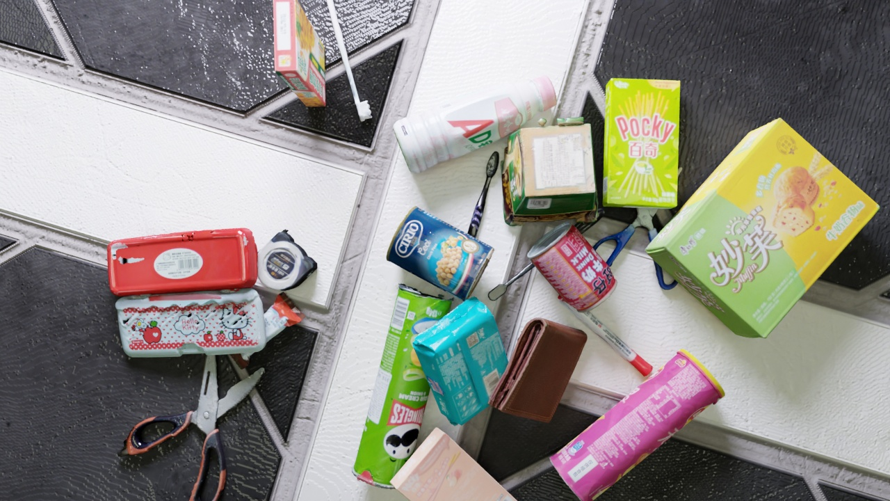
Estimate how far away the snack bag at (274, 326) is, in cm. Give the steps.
Edges: (231, 357), (295, 304)
Real span ≈ 10.4 cm
Span in the image = √((295 − 231)² + (357 − 304)²) = 83 px
Focal length ≈ 640 px
Depth = focal length × real span ÷ span in the image = 640 × 10.4 ÷ 83 = 80.2 cm
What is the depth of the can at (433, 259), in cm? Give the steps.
Edges: (396, 229), (481, 275)
Real span ≈ 11.6 cm
Span in the image = √((481 − 396)² + (275 − 229)²) = 97 px
Depth = focal length × real span ÷ span in the image = 640 × 11.6 ÷ 97 = 76.5 cm
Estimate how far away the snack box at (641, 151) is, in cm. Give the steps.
Edges: (643, 79), (639, 207)
Real span ≈ 15.7 cm
Span in the image = √((643 − 639)² + (207 − 79)²) = 128 px
Depth = focal length × real span ÷ span in the image = 640 × 15.7 ÷ 128 = 78.5 cm
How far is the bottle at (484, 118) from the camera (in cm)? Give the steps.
Edges: (400, 149), (557, 96)
Real span ≈ 20.1 cm
Span in the image = √((557 − 400)² + (149 − 96)²) = 166 px
Depth = focal length × real span ÷ span in the image = 640 × 20.1 ÷ 166 = 77.5 cm
